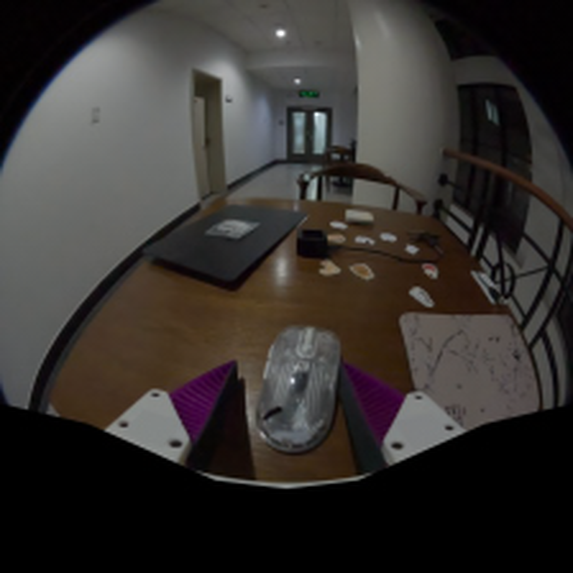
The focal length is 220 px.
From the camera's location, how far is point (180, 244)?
0.39 metres

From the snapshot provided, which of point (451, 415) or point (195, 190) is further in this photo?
point (195, 190)

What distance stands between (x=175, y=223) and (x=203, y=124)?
181.3 cm

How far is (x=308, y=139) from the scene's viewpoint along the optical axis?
5.55m

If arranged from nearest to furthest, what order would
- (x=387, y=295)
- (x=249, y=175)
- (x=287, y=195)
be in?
(x=387, y=295)
(x=287, y=195)
(x=249, y=175)

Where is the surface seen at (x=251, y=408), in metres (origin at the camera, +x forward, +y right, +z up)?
(0.174, -0.031, -0.107)

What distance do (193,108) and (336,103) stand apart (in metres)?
4.79

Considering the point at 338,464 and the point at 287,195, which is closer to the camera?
the point at 338,464

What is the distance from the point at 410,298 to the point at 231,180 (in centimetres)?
415.7

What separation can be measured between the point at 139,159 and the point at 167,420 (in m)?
2.31

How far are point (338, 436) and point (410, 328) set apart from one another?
159mm

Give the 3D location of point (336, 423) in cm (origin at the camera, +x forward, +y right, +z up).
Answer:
(16.1, 4.2, -11.7)

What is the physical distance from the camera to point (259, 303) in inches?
11.15

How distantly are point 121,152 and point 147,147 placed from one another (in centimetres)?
36.9

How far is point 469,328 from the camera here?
23.1cm

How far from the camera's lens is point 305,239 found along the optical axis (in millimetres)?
359

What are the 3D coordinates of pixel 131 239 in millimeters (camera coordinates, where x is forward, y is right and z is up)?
(1697, -1459, 438)

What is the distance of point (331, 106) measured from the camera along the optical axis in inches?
187.57

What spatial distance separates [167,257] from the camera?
1.152 ft

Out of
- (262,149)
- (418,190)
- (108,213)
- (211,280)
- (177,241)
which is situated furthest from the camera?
(262,149)

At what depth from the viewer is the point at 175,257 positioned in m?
0.35

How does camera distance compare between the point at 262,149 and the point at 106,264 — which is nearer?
the point at 106,264

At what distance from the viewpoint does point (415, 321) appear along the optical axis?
0.25 metres
